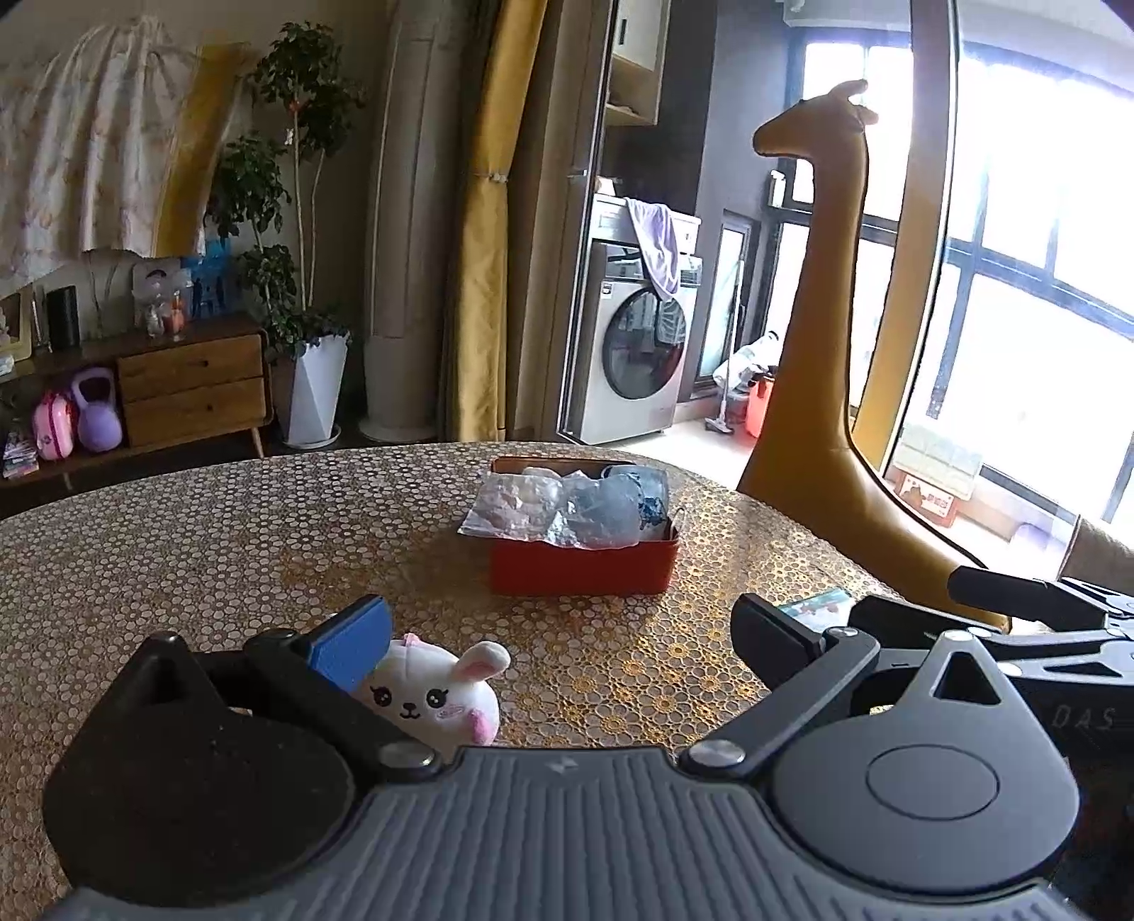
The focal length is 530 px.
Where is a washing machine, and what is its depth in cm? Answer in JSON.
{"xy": [631, 334], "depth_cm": 197.4}
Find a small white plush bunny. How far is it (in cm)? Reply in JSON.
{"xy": [434, 695], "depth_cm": 28.4}
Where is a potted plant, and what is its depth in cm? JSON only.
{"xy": [297, 75], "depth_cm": 115.7}
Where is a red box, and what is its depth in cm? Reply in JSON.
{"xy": [521, 567], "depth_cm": 47.7}
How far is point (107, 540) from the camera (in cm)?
44.2
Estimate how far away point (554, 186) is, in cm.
150.3
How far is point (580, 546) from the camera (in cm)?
46.9
